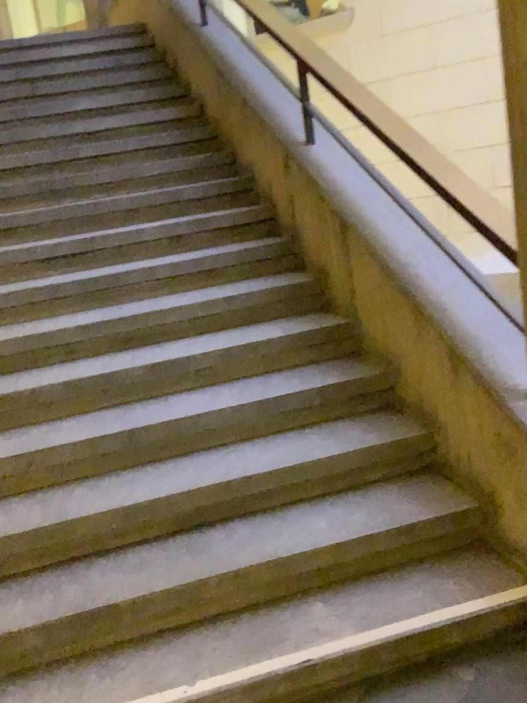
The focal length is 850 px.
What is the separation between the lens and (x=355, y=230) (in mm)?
3446

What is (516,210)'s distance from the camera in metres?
1.91

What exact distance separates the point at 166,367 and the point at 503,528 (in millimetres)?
1494

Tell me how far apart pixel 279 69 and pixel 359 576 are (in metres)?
2.52

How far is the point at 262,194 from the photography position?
4376 millimetres

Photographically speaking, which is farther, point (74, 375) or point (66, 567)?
point (74, 375)

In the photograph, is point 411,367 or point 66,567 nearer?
point 66,567

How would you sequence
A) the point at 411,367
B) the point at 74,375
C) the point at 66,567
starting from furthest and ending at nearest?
the point at 74,375, the point at 411,367, the point at 66,567

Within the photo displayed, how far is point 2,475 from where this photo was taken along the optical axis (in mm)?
3010

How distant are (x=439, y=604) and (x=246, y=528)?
2.24 ft

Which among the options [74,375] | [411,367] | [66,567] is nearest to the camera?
[66,567]

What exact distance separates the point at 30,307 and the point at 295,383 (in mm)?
1296

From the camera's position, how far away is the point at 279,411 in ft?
10.6

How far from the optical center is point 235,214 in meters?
4.45

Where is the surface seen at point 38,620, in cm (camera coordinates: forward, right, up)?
(242, -64, -77)

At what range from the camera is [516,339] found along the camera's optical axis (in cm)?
262

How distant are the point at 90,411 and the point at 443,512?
1368 millimetres

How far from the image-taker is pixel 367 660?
234cm

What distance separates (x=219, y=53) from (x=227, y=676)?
359 centimetres

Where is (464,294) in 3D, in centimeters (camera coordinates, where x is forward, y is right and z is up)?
(296, 69, 20)

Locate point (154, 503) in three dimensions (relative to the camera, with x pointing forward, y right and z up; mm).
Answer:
(2783, -356, -499)

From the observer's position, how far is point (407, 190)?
9.81 ft
